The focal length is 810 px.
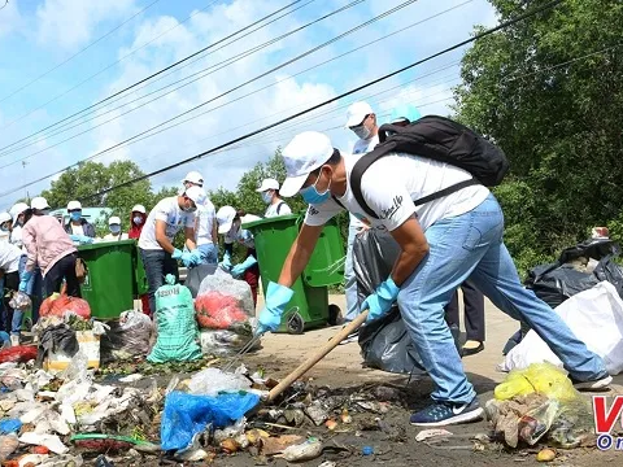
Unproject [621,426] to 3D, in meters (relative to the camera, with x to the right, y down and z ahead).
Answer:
(1.35, 0.84, 3.57)

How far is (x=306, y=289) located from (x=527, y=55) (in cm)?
1284

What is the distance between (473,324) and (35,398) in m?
2.97

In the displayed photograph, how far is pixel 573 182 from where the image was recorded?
56.4ft

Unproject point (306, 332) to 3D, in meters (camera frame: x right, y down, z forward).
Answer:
(-0.04, 0.95, 7.75)

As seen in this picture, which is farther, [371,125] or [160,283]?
[160,283]

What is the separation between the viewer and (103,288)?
28.0ft

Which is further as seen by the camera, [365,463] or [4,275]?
[4,275]

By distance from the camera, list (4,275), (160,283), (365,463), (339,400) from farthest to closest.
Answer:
(4,275) → (160,283) → (339,400) → (365,463)

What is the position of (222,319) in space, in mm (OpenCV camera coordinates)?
(-730, 708, 6659)

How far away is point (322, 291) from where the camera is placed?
307 inches

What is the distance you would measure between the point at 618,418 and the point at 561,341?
675 mm

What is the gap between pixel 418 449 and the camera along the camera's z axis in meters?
3.65

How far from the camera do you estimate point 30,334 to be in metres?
7.61

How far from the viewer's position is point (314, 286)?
7584mm

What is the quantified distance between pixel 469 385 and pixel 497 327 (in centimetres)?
336

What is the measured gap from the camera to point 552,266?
17.4 feet

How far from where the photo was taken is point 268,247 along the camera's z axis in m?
7.78

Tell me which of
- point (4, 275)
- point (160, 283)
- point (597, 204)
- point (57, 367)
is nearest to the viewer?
point (57, 367)

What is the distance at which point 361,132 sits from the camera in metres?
6.44

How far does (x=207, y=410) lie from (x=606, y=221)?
14278mm

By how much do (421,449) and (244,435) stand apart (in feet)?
2.74
